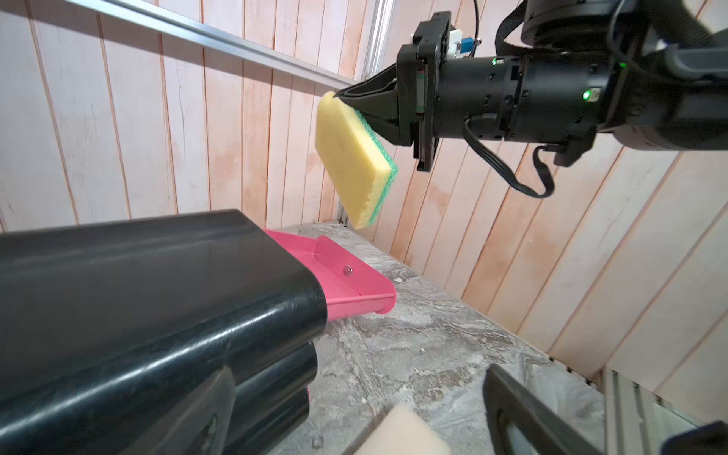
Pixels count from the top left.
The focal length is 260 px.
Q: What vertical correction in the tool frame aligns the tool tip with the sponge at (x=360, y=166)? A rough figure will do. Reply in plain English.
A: Looks like 4cm up.
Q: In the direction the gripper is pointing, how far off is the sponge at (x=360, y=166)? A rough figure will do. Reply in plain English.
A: 16cm.
